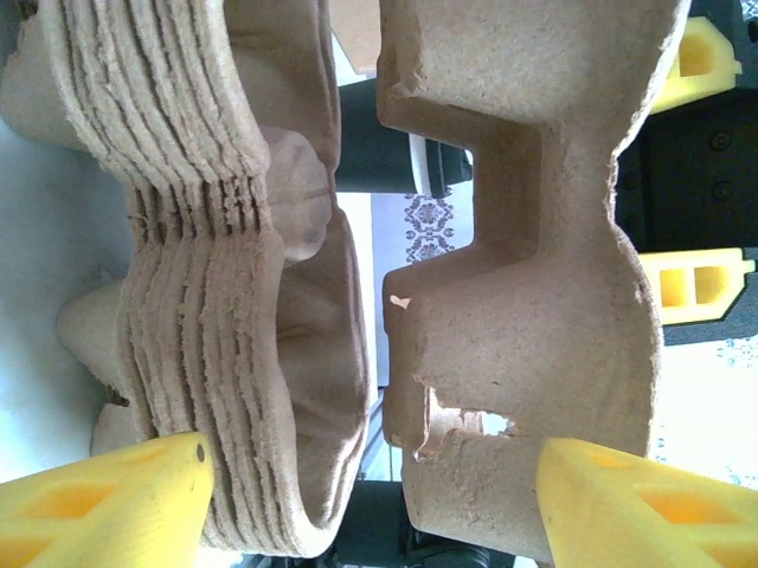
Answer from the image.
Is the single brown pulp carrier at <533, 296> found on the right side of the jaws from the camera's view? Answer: Yes
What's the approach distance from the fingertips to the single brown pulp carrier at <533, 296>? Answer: 1.6 cm
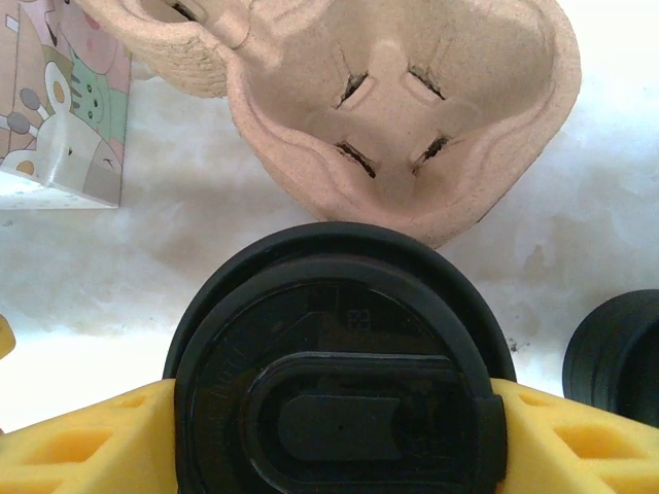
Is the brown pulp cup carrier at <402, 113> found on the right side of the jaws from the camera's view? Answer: Yes
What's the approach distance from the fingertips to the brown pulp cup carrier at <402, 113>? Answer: 11.2 cm
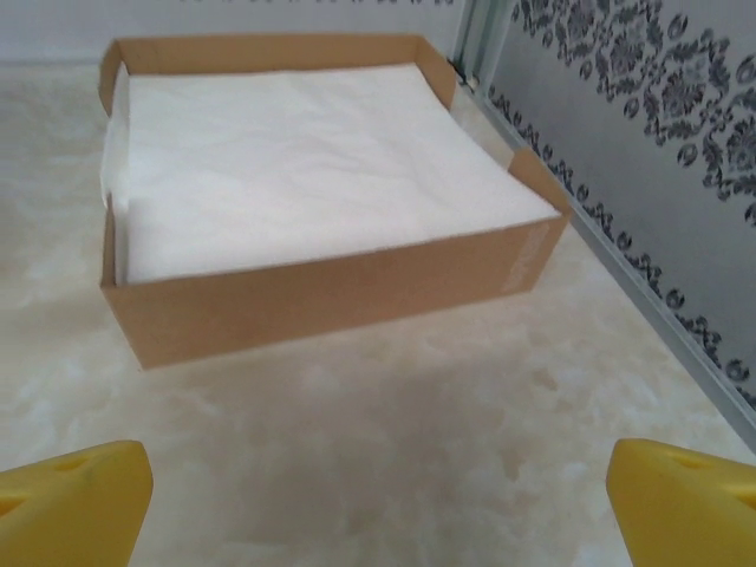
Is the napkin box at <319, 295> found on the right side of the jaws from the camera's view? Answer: No
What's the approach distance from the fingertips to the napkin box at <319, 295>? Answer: 11.7 cm
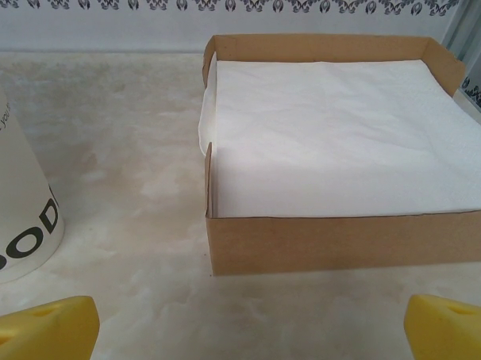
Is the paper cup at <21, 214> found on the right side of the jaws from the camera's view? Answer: No
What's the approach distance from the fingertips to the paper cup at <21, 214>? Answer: 7.0 cm
